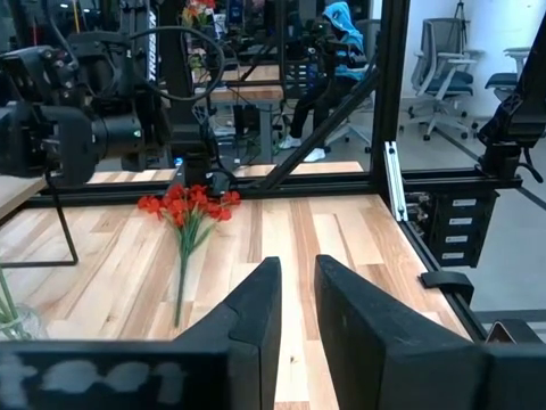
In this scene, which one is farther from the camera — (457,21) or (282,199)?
(457,21)

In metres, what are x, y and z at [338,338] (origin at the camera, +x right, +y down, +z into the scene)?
(0.015, 0.030, 0.083)

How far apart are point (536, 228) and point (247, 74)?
1.94 metres

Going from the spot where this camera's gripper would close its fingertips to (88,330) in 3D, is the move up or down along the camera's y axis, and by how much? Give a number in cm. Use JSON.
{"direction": "down", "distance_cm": 13.1}

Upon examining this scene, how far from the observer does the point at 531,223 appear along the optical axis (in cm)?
227.5

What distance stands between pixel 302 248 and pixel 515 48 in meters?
3.97

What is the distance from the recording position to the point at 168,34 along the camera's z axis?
578mm

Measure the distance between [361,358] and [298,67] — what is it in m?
2.40

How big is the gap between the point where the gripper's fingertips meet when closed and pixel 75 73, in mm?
342

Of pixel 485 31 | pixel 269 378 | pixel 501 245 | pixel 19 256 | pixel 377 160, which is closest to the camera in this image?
pixel 269 378

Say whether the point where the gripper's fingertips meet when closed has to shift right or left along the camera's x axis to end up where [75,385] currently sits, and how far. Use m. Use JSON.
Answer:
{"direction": "left", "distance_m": 0.027}

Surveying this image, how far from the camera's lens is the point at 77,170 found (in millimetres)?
296

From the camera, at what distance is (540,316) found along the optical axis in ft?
5.22

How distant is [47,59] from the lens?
1.058 ft

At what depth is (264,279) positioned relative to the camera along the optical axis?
8.6 centimetres

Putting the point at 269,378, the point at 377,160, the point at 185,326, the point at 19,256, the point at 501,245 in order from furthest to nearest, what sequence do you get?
the point at 501,245, the point at 377,160, the point at 19,256, the point at 185,326, the point at 269,378

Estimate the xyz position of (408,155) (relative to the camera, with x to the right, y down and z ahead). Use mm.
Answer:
(1201, -438, 3276)

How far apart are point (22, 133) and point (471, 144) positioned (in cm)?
381.5

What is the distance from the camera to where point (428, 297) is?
1.528ft

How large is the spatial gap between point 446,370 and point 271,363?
0.105 feet

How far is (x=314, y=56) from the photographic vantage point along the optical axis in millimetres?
2115

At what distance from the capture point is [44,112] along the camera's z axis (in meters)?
0.29

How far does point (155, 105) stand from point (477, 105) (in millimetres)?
3958

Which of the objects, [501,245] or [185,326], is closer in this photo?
[185,326]

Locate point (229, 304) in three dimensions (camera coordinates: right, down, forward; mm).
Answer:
(-9, 20, 73)

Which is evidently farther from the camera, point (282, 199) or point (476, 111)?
point (476, 111)

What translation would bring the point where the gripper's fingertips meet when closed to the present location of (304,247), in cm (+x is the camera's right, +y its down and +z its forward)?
(4.0, 4.7, 46.9)
